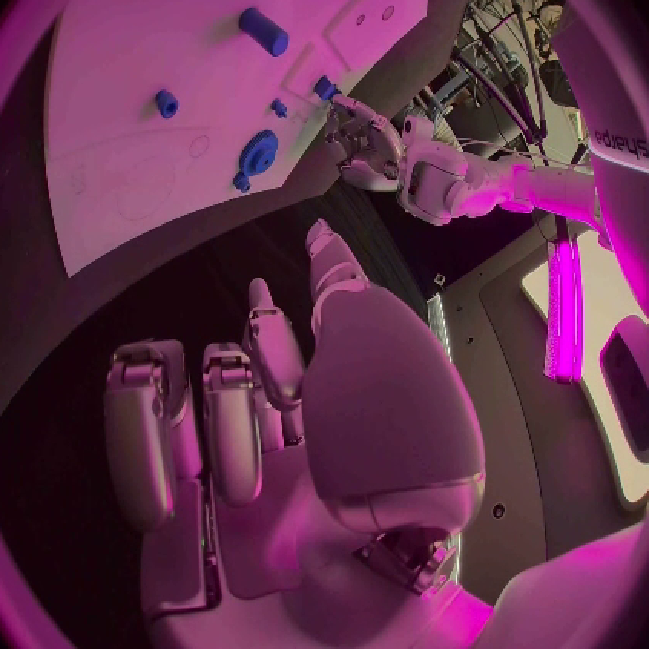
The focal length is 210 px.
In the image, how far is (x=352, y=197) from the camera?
6.994ft

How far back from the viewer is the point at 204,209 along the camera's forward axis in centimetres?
25.4

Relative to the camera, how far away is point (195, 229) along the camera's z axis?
10.64 inches

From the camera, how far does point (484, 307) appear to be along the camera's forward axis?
71.85 inches

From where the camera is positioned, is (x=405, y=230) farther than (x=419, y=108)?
Yes

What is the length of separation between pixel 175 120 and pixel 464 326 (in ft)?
7.875

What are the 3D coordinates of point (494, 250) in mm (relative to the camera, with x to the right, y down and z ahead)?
(2344, -799, 2221)

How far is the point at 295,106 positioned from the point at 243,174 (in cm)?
10.3

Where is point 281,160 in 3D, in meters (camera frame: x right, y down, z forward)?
(-0.072, -0.229, 0.311)

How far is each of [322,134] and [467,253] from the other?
9.333 feet

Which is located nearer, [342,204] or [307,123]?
[307,123]

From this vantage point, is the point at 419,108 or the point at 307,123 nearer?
the point at 307,123

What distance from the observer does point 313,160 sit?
42.8 centimetres

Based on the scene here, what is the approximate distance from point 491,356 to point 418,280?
1465mm

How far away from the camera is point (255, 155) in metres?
0.223

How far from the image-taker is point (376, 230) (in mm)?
2303

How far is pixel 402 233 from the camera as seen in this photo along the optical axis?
8.353ft

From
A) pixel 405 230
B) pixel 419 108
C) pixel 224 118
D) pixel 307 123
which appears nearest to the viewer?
pixel 224 118

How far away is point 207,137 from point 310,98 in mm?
147

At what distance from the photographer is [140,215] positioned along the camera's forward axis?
0.477 ft

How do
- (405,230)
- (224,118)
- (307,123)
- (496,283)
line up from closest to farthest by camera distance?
(224,118) < (307,123) < (496,283) < (405,230)

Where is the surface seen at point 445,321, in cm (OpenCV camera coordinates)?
(141.1, -2.7, 217.8)

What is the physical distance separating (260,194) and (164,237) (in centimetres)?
20.6
